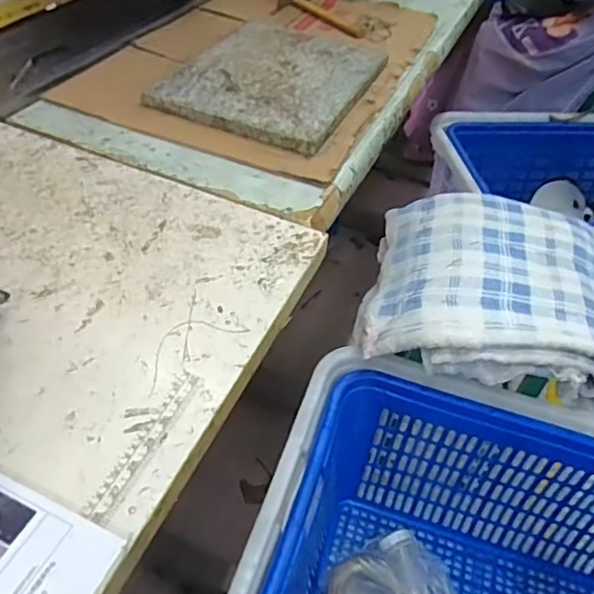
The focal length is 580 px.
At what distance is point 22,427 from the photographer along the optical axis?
1.739ft

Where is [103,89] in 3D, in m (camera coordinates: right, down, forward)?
(-0.319, -0.341, 0.960)

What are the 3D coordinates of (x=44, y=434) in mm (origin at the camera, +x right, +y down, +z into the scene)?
(-226, 123, 528)

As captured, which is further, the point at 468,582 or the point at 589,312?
the point at 468,582

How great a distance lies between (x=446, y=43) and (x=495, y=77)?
66.7 cm

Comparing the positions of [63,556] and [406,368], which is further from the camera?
[406,368]

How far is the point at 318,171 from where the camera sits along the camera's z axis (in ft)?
2.78

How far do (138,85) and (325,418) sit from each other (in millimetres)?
640

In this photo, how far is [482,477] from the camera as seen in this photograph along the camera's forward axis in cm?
113.7

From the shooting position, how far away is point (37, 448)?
519mm

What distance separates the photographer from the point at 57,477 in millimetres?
502

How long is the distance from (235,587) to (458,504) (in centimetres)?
59.1

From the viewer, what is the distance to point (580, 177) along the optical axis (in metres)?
1.93

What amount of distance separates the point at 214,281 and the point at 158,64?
1.804ft

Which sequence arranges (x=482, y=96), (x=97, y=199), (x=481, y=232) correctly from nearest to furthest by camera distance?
(x=97, y=199)
(x=481, y=232)
(x=482, y=96)

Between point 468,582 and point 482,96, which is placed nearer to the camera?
point 468,582

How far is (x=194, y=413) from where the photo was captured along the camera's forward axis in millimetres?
556

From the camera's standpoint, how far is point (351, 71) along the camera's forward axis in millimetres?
1048

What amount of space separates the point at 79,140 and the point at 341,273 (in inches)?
43.14

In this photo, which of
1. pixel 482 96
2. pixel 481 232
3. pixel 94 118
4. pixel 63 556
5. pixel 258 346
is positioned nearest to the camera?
pixel 63 556

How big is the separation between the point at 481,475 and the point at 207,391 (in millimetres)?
758

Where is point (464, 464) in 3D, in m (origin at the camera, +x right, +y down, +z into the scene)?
(0.321, 0.321, 1.122)

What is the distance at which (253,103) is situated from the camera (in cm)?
93.3
